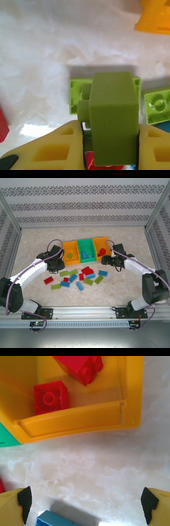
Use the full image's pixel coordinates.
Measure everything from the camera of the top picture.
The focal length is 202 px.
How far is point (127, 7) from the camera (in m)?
0.18
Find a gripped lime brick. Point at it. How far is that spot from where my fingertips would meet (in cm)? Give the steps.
Where the fingertips would meet: pixel (111, 134), depth ≈ 9.4 cm
Gripped lime brick: pixel (112, 116), depth ≈ 7.7 cm
Ahead = object depth - fingertip depth = 7.7 - 9.4 = -1.7 cm
Right of the fingertips ≈ 0.0 cm
Down from the fingertips ≈ -1.3 cm
Total distance = √(ahead² + right² + down²) = √((-1.7)² + 0.0² + (-1.3)²) = 2.1 cm
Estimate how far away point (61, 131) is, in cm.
8.1
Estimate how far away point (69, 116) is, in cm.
18.8
